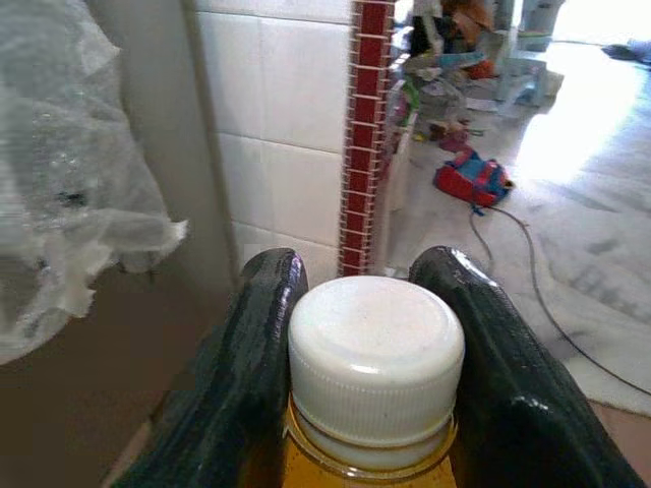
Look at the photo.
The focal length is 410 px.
the spot at pixel 620,299 depth (from camera): 44.1 inches
sensor-to-spot at pixel 365,109 distance: 28.5 inches
the spot at pixel 217,36 z distance from camera: 29.4 inches
farther from viewpoint the spot at pixel 549,315 vs the spot at pixel 204,52: the spot at pixel 549,315
distance camera to the spot at pixel 618,408: 34.5 inches
the spot at pixel 559,304 depth estimate: 43.5 inches
